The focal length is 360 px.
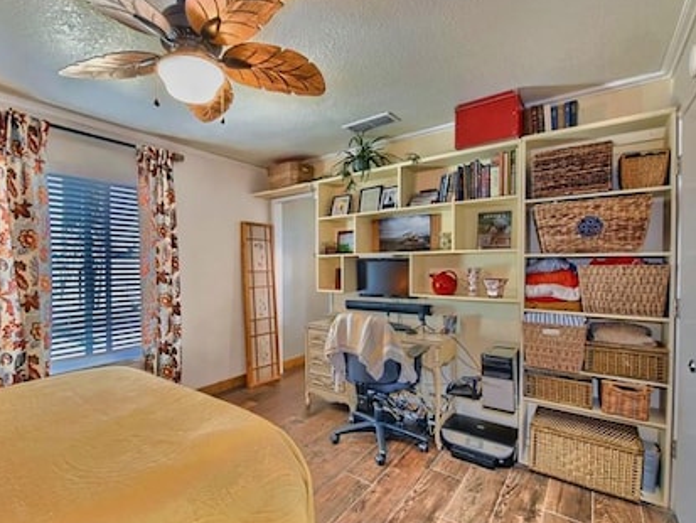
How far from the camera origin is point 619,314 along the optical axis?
2322mm

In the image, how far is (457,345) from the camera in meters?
3.04

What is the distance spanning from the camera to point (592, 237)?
2434 millimetres

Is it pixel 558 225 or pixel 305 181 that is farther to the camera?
pixel 305 181

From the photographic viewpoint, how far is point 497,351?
277 centimetres

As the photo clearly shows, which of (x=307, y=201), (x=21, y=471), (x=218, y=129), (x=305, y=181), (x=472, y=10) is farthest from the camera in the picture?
(x=307, y=201)

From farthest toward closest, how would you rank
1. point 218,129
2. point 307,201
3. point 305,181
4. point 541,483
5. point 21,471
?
1. point 307,201
2. point 305,181
3. point 218,129
4. point 541,483
5. point 21,471

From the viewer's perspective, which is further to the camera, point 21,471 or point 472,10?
point 472,10

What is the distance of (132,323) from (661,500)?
3.65 meters

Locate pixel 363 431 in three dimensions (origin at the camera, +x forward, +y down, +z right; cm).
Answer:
(284, 130, 6)

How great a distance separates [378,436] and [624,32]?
104 inches

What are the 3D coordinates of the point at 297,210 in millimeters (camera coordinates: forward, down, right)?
(4685, -664, -740)

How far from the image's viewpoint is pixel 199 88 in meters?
1.43

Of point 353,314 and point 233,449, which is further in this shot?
point 353,314

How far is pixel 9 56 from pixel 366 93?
2.09m

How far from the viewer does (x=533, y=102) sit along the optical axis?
2.79 meters

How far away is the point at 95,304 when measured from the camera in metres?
2.65

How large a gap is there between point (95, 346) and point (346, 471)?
85.7 inches

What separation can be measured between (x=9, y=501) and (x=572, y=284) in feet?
9.43

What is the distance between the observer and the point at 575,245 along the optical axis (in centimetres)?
247

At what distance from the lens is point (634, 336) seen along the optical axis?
7.94 feet

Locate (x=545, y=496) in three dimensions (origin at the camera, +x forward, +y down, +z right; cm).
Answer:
(226, 131, 104)

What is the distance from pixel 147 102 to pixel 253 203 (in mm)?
1803
